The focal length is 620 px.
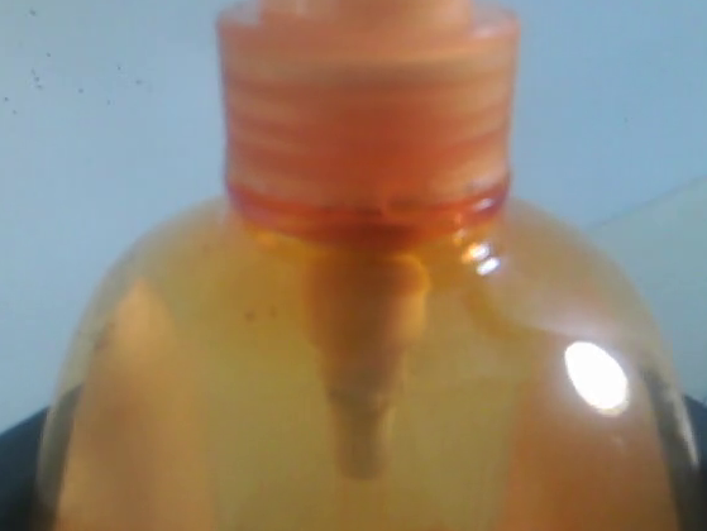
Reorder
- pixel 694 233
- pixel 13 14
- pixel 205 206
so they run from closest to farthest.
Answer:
pixel 13 14 → pixel 205 206 → pixel 694 233

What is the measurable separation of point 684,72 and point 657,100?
0.096ft

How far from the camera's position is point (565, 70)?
0.454 m

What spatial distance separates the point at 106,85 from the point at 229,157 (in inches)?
3.74

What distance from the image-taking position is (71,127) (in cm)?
35.5

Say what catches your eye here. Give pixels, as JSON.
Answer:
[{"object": "ribbed orange collar", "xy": [367, 106]}, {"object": "bottle", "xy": [372, 372]}]

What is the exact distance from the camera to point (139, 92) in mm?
357

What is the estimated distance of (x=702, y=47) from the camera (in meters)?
0.486

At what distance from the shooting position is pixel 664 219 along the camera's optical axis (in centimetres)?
56.4

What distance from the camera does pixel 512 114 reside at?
0.459 m

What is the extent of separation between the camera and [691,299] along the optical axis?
0.488 m

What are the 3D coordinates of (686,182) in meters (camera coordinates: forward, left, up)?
(0.567, -0.302, 0.076)

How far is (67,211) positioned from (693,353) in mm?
431

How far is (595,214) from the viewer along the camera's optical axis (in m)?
0.551

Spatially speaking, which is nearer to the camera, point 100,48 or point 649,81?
point 100,48

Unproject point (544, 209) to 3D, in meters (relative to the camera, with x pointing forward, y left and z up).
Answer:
(0.522, -0.161, 0.047)

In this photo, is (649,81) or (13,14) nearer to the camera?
(13,14)

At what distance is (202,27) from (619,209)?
39.3 centimetres
